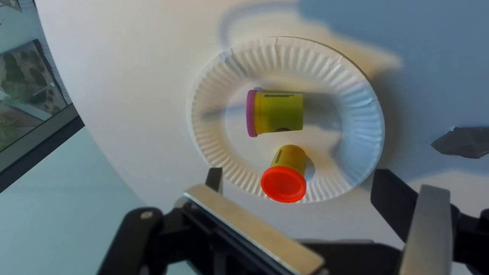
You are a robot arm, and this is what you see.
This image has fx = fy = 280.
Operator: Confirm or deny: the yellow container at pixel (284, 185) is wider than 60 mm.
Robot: No
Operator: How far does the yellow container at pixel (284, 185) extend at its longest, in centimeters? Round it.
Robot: 7 cm
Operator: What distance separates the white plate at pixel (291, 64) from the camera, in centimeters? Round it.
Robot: 27 cm
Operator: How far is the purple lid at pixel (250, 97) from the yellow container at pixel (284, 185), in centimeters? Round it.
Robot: 10 cm
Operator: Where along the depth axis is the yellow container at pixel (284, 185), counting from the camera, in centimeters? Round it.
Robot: 31 cm
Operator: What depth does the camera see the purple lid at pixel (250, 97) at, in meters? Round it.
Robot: 0.27 m
